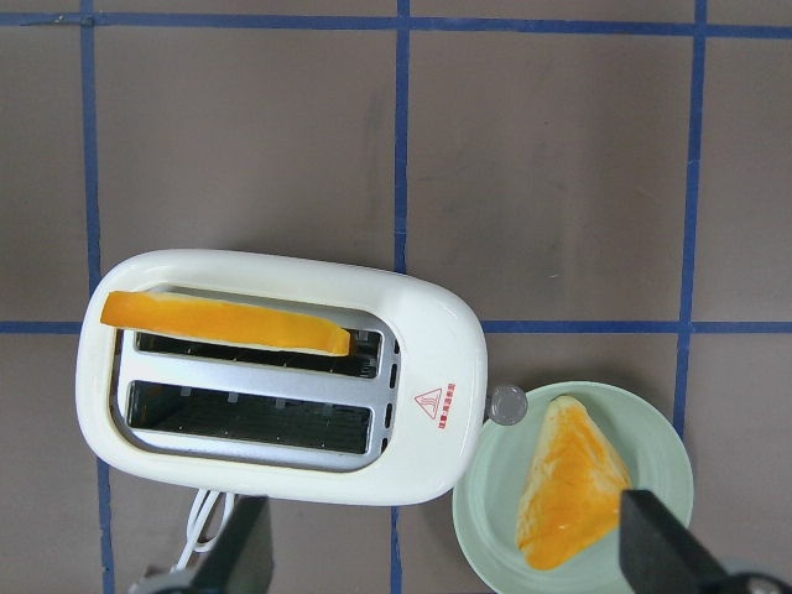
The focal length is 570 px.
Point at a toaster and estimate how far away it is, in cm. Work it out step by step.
Location: (375, 426)
Opposite edges: (77, 356), (484, 397)
Apparent span = sqrt((484 - 77)^2 + (397 - 356)^2) = 409 px
Actual span ≈ 21.8 cm
Distance = focal length * actual span / apparent span = 570 * 21.8 / 409 = 30.4 cm
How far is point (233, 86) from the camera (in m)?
0.45
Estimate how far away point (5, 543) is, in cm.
47.7
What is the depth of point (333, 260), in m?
0.46
